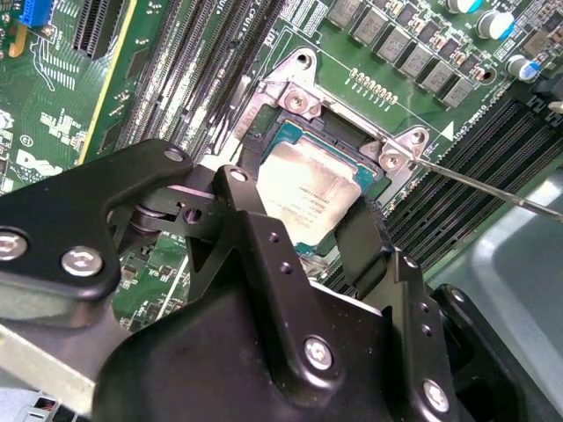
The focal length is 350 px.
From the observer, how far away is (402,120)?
139 mm

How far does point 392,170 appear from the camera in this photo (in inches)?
5.73

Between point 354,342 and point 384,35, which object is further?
point 384,35

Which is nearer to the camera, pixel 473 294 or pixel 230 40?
pixel 230 40

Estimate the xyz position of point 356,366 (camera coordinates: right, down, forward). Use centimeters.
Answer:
(1.6, 3.3, 7.2)

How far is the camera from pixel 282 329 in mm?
63

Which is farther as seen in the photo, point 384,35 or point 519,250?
point 519,250

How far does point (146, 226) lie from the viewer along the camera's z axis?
10.0cm

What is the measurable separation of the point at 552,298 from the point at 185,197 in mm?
142

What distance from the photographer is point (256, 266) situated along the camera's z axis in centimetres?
7.6

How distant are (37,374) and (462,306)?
0.359 feet

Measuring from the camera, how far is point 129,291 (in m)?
0.196

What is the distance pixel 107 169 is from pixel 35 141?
8.9 centimetres

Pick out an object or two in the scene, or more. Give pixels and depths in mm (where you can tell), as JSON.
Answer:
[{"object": "cpu", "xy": [308, 198], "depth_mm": 150}, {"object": "thin lever rod", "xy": [493, 188]}]

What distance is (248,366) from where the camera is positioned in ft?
0.198

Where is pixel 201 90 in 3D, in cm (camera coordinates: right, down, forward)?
(-2.9, -4.5, 13.2)

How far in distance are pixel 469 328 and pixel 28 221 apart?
11.2 centimetres

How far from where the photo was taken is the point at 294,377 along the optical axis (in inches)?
2.24
